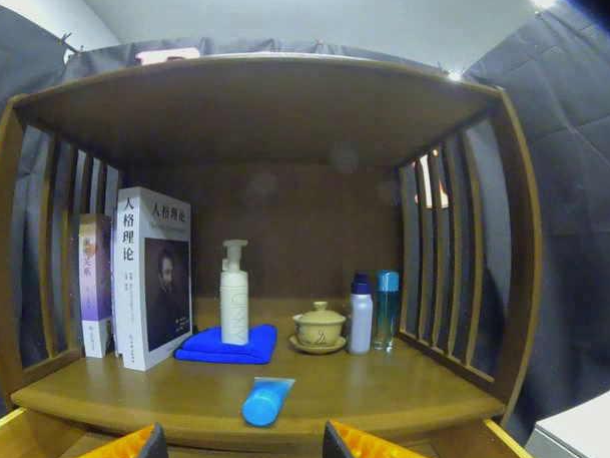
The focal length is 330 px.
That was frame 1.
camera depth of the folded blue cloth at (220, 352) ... 39 cm
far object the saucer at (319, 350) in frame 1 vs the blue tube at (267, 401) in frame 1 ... the saucer
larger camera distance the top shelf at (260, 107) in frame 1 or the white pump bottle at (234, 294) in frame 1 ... the white pump bottle
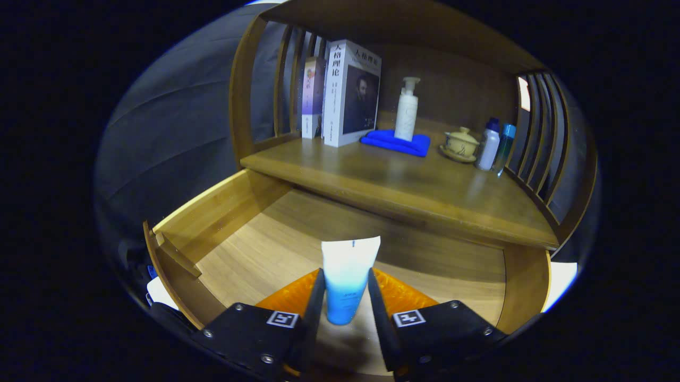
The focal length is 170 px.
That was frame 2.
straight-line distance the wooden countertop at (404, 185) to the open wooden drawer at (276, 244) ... 20 cm
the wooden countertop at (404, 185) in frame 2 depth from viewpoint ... 19 cm
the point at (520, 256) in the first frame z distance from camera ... 27 cm
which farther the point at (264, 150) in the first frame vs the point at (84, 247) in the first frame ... the point at (264, 150) in the first frame
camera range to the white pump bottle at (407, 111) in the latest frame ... 30 cm
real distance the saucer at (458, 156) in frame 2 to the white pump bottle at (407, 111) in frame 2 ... 15 cm
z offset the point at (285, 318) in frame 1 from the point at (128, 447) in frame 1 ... 46 cm
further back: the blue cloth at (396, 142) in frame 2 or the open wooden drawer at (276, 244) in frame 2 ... the blue cloth
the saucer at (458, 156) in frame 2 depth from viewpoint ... 29 cm
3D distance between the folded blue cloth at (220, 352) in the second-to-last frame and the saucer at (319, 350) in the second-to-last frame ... 14 cm
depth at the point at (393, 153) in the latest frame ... 29 cm
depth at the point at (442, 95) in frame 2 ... 31 cm
